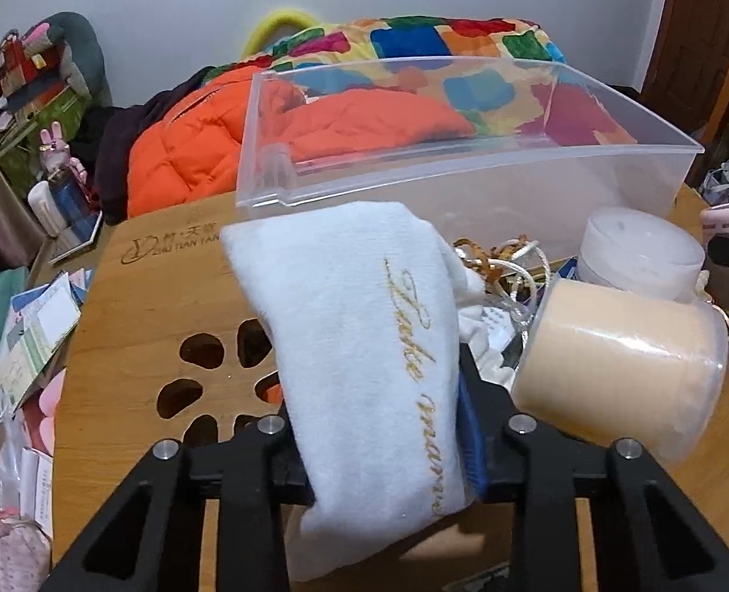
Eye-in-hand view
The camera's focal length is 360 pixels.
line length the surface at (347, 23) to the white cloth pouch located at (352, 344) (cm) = 93
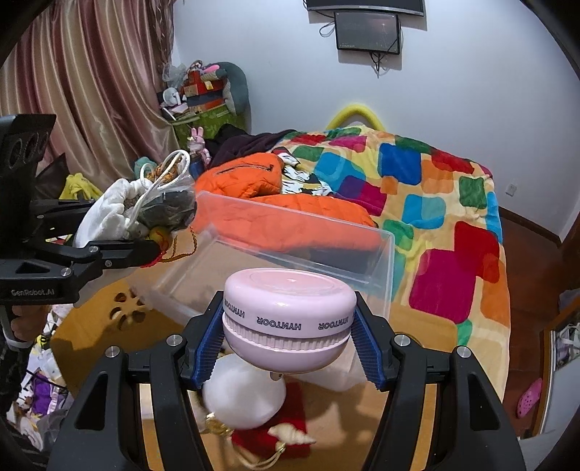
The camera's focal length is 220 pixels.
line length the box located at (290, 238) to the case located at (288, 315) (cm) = 21
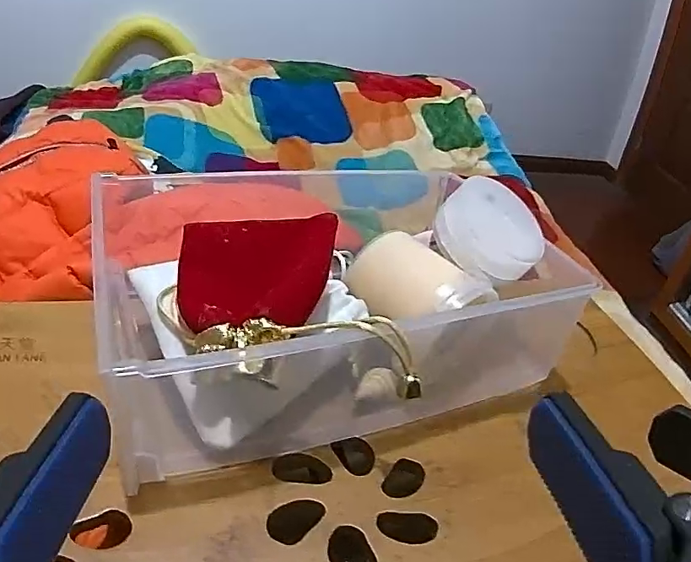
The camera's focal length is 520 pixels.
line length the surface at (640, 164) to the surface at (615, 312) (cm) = 198
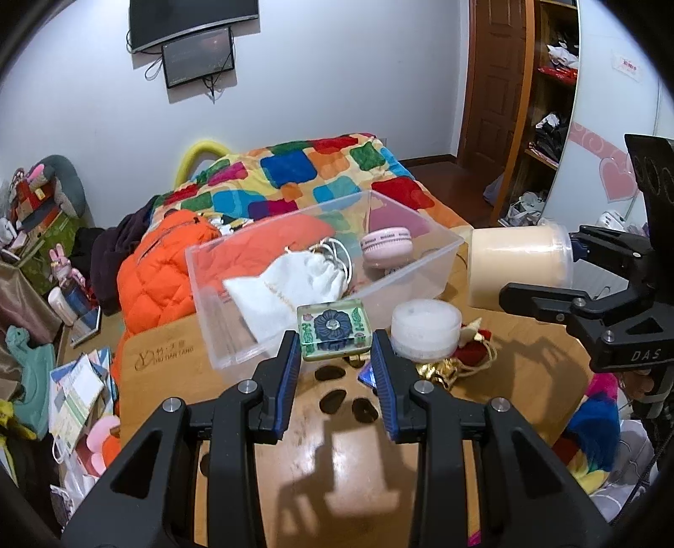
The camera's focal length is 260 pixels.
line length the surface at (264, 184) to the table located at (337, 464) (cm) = 75
